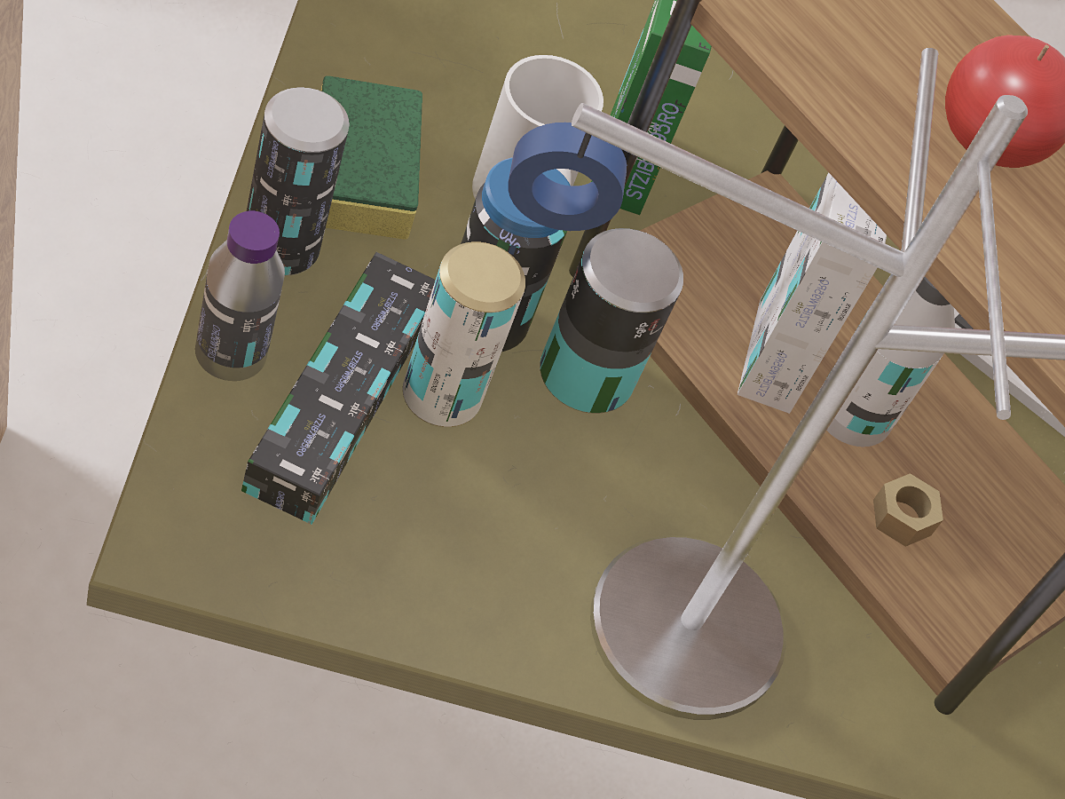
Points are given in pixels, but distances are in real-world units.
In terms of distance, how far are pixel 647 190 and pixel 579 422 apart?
19.5 centimetres

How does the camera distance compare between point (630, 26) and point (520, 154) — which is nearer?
point (520, 154)

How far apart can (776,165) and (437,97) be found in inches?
9.97

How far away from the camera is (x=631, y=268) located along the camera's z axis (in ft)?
4.110

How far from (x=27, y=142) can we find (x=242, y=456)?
4.524 feet

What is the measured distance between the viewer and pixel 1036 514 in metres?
1.353

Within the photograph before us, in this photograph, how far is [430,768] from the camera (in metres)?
2.155

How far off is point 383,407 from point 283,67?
0.297m

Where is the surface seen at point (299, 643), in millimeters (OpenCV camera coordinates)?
(-139, 145, 1194)

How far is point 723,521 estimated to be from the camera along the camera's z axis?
1.311m

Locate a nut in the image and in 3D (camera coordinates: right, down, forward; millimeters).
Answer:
(913, 498), at (252, 65, 1325)

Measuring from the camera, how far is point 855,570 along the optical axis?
4.238 feet

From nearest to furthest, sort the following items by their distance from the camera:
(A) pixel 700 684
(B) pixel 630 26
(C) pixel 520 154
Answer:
(C) pixel 520 154
(A) pixel 700 684
(B) pixel 630 26

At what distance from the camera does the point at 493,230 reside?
124.6 centimetres

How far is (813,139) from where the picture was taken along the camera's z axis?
45.46 inches

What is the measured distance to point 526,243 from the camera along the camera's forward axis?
1246 millimetres

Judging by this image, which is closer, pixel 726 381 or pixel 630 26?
pixel 726 381

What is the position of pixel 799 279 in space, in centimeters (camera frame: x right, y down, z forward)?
(16.7, -7.5, 125.7)
